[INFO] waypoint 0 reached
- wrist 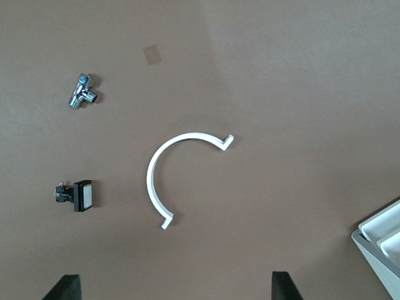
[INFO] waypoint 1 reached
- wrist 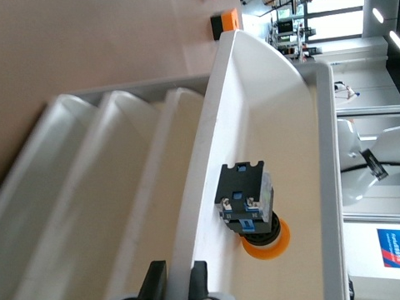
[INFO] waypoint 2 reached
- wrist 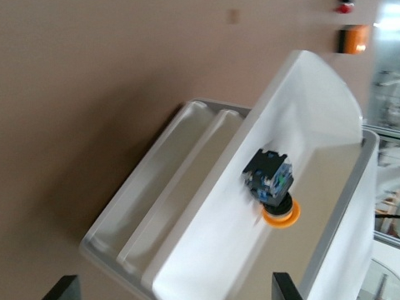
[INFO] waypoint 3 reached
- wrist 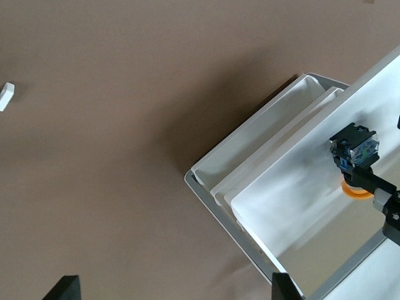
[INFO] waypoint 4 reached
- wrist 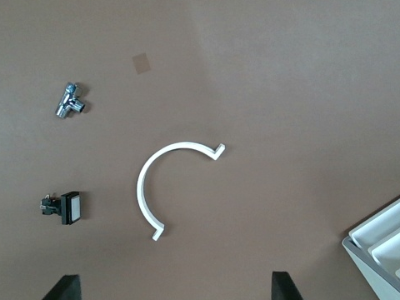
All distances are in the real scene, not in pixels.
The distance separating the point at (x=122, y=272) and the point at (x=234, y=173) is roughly 10.4 in.
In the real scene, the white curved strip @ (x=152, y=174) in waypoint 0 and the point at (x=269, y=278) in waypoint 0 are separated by 11.1 in, point to point.
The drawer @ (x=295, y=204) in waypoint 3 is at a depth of 14.0 in.
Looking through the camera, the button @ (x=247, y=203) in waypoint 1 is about 8.7 in away.
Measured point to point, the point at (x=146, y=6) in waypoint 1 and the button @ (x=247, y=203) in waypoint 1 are 18.1 in apart.
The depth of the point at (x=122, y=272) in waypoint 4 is 22.2 in.
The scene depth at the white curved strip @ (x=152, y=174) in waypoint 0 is 21.8 in.
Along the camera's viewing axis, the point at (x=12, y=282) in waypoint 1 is 10.4 in out.
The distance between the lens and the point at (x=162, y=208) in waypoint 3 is 21.0 in.
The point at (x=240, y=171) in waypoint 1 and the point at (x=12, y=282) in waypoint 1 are 8.3 in apart.
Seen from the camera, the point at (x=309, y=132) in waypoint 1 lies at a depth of 12.1 in.
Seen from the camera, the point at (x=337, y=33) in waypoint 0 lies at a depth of 20.8 in.
